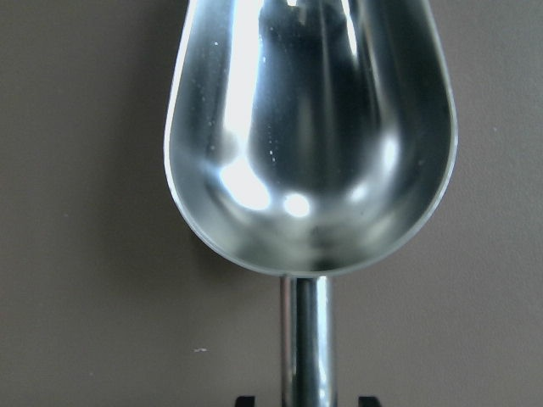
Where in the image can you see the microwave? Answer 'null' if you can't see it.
null
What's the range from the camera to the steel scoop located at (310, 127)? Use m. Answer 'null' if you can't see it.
0.143 metres
